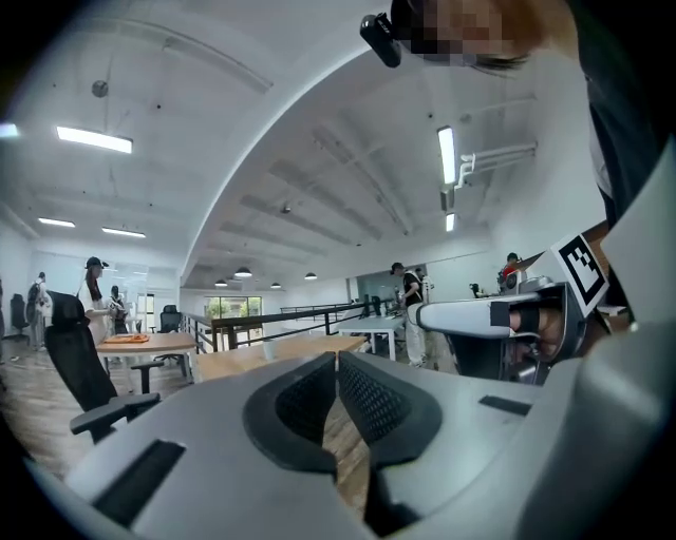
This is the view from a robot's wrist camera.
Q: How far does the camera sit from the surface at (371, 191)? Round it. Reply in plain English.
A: The distance between the camera and the surface at (371, 191) comes out to 3.3 metres.
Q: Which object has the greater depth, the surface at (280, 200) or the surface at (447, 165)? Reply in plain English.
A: Depth comparison of the surface at (280, 200) and the surface at (447, 165): the farther is the surface at (280, 200).
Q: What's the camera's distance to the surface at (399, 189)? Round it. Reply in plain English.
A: The surface at (399, 189) has a depth from the camera of 3.5 metres.
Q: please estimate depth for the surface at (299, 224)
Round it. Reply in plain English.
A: From the lens, the surface at (299, 224) is about 5.1 metres away.
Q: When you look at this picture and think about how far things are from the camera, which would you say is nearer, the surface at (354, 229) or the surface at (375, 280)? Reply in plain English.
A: Depth-wise, of the surface at (354, 229) and the surface at (375, 280), the nearer is the surface at (354, 229).
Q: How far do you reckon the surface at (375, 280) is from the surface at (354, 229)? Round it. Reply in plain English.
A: Between the surface at (375, 280) and the surface at (354, 229), the distance is 2.6 metres.
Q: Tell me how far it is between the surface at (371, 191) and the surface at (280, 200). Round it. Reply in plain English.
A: Measured in 3D, the distance from the surface at (371, 191) to the surface at (280, 200) is 2.4 metres.
